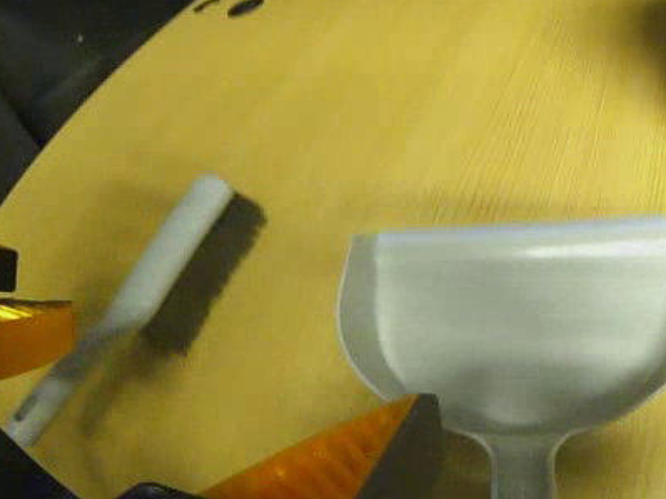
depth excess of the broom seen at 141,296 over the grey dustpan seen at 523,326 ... 41 mm
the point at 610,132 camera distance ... 336 mm
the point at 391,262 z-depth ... 313 mm
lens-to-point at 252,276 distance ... 377 mm
